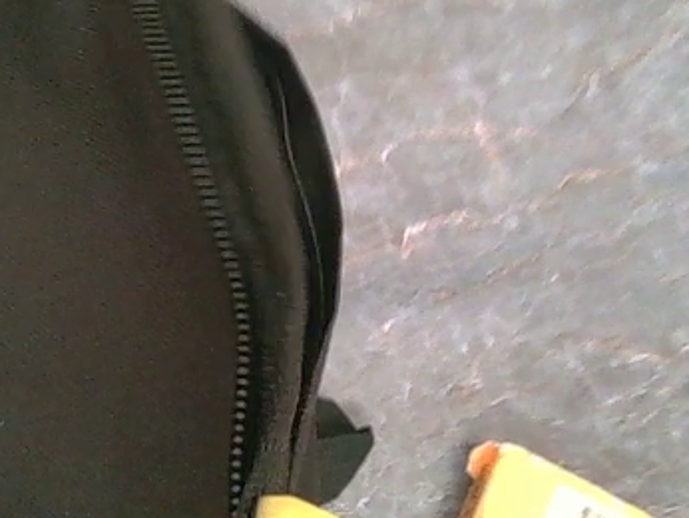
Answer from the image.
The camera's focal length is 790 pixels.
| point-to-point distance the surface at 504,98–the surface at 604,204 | 0.067 m. |
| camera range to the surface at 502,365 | 0.347 m. |
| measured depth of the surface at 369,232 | 0.346 m. |
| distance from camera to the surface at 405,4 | 0.382 m. |
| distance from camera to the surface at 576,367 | 0.356 m. |
